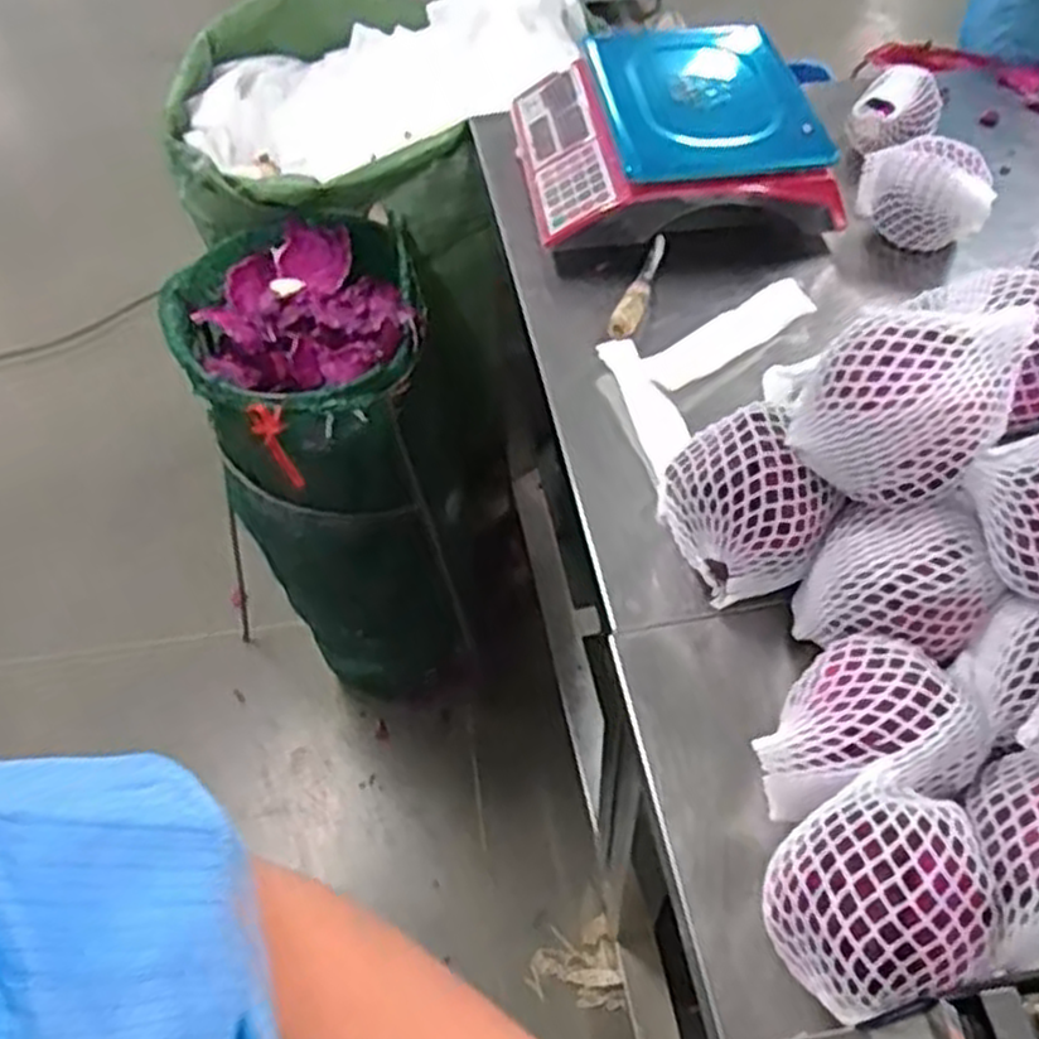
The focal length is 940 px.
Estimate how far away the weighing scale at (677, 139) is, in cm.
106.5
